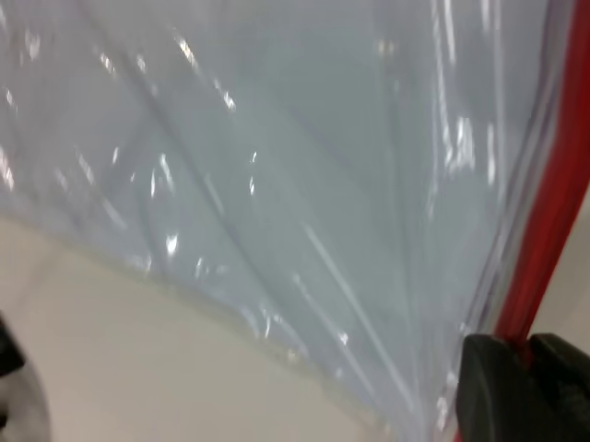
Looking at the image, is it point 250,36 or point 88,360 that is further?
point 88,360

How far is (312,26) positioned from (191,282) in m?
0.106

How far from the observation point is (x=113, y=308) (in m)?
0.237

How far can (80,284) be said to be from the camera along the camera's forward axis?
0.239 meters

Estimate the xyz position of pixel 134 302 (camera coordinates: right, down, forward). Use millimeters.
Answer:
(-65, 32, 233)

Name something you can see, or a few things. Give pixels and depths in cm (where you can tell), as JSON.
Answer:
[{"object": "red zipper", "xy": [548, 221]}, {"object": "bag", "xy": [277, 139], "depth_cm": 19.4}]

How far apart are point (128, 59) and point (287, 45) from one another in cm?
6.0

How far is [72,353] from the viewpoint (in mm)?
251

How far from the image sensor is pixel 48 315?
25.0cm

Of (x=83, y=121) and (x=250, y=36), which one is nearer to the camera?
(x=250, y=36)

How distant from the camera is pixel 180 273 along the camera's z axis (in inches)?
8.75

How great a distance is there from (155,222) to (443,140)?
112mm

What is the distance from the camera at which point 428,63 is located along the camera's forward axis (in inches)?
6.78

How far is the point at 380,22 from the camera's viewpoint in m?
0.174

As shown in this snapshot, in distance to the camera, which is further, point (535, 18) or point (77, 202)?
point (77, 202)

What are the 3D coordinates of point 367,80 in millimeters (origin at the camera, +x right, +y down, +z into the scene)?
(25, -46, 179)

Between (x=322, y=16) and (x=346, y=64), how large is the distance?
0.017 meters

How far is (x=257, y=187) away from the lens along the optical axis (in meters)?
0.201
